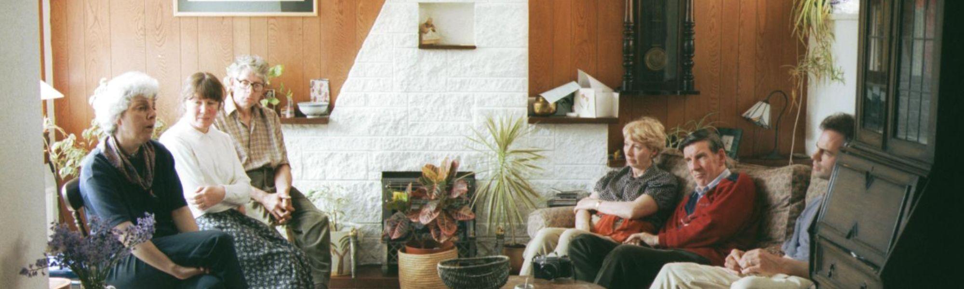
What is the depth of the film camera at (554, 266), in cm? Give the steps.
Edges: (532, 269), (573, 265)
Real size ≈ 14.3 cm
Apparent size = sqrt((573 - 532)^2 + (269 - 265)^2) = 41 px
Focal length ≈ 980 px
Distance = focal length * real size / apparent size = 980 * 14.3 / 41 = 341.8 cm
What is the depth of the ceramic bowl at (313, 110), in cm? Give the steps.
Edges: (298, 108), (329, 108)
Real size ≈ 16.7 cm
Apparent size = 329 - 298 = 31 px
Distance = focal length * real size / apparent size = 980 * 16.7 / 31 = 527.9 cm
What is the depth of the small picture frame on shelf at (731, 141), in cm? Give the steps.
Edges: (735, 128), (735, 160)
Real size ≈ 17.3 cm
Apparent size = 160 - 128 = 32 px
Distance = focal length * real size / apparent size = 980 * 17.3 / 32 = 529.8 cm
